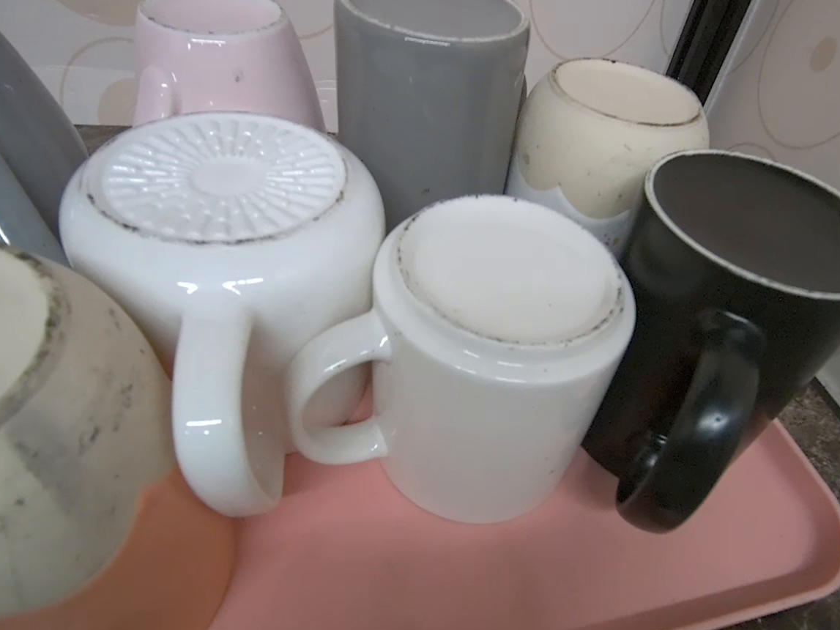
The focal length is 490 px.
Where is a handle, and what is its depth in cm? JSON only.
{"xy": [674, 470], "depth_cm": 13.1}
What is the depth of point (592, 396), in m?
0.14
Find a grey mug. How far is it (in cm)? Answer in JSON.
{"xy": [430, 36], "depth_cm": 17.1}
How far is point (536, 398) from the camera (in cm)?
12.8
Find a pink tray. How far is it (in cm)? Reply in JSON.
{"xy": [386, 614], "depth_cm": 16.1}
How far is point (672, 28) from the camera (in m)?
0.40
